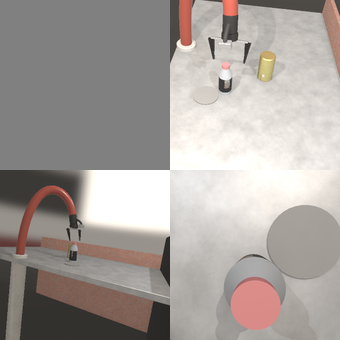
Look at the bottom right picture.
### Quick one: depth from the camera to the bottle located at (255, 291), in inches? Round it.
about 4in

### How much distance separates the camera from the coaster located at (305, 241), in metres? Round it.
about 0.24m

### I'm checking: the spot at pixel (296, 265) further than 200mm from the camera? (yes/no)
yes

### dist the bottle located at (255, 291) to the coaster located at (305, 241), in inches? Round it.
about 6in

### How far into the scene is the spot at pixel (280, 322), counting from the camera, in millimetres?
about 246mm

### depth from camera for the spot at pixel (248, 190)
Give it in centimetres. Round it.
about 24cm

